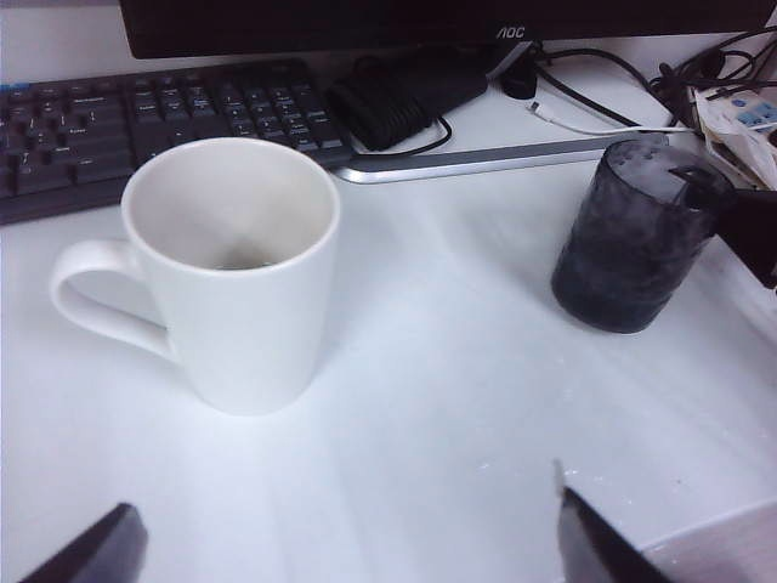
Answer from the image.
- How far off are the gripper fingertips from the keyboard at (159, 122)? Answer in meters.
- 0.379 m.
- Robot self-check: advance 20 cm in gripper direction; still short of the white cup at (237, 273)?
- No.
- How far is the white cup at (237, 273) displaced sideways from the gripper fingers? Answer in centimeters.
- 5.1 cm to the left.
